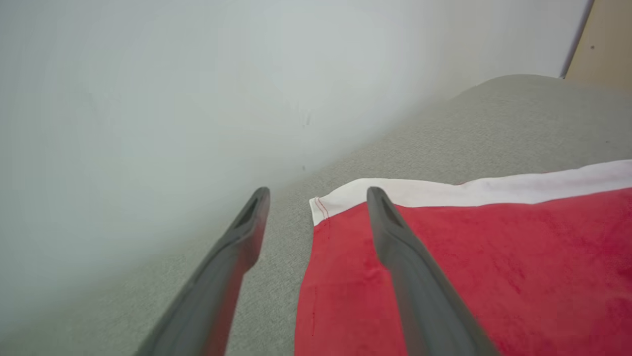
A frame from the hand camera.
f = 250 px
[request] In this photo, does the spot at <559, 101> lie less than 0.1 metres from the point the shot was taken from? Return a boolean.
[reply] false
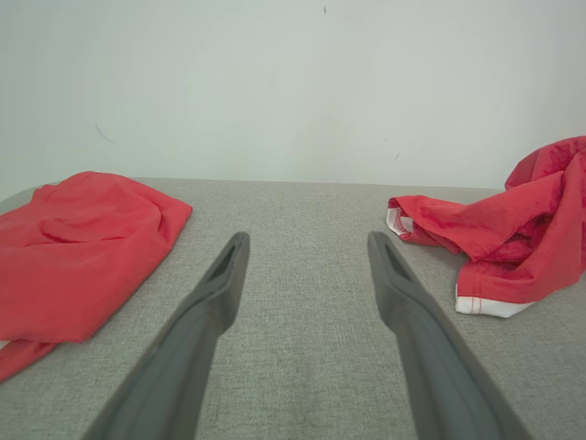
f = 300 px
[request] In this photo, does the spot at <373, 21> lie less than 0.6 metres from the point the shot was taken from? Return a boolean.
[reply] true
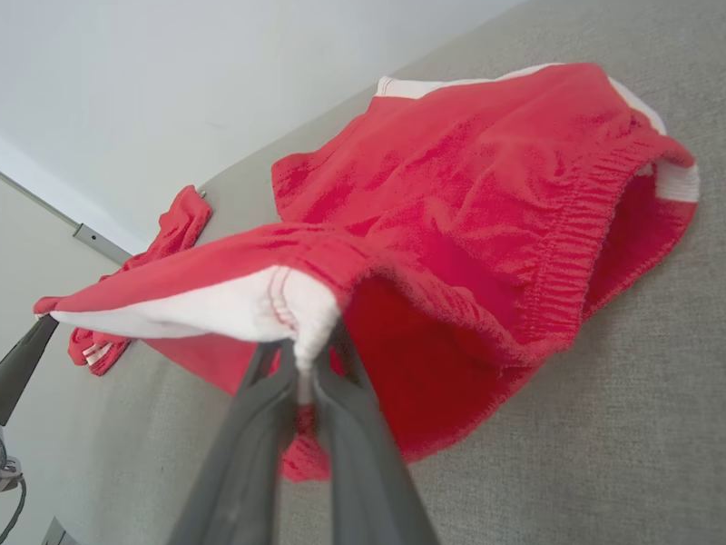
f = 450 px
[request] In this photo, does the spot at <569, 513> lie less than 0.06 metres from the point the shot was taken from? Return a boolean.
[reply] false
